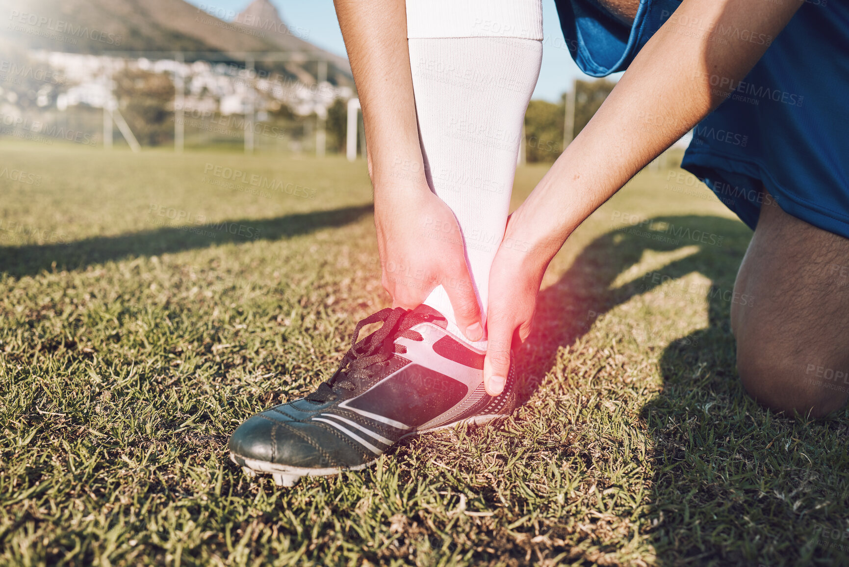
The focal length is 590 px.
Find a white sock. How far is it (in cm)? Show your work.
Position in the image: (474, 138)
Opposite edges: (474, 38), (476, 344)
Apparent size = sqrt((476 - 474)**2 + (344 - 38)**2) = 306 px
Actual size ~ 29.8 cm
Distance from the camera = focal length * actual size / apparent size = 590 * 29.8 / 306 = 57.5 cm
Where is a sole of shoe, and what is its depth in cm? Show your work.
Position in the image: (299, 472)
Opposite edges: (248, 474), (508, 416)
Apparent size = sqrt((508 - 248)**2 + (474 - 416)**2) = 266 px
Actual size ~ 22.3 cm
Distance from the camera = focal length * actual size / apparent size = 590 * 22.3 / 266 = 49.5 cm
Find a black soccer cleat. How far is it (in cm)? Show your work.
Position in the image: (373, 399)
Opposite edges: (235, 461), (510, 364)
Apparent size = sqrt((510 - 235)**2 + (461 - 364)**2) = 292 px
Actual size ~ 27.1 cm
Distance from the camera = focal length * actual size / apparent size = 590 * 27.1 / 292 = 54.8 cm
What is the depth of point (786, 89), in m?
0.704
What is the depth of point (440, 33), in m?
0.556
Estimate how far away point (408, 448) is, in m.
0.566
